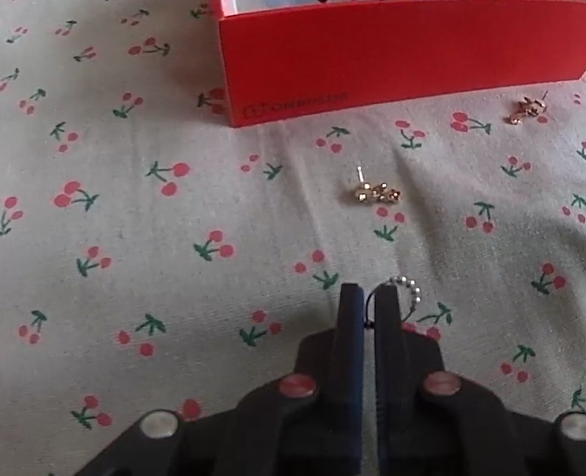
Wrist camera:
> does the cherry-print bedsheet @ [25, 203] exceed 19 centimeters in distance from the camera
nope
> distance camera the cherry-print cloth @ [25, 166]
(Unit: cm)
15.0 centimeters
> Depth estimate for the red rectangular cardboard box @ [422, 52], please. (Unit: cm)
14.5 centimeters
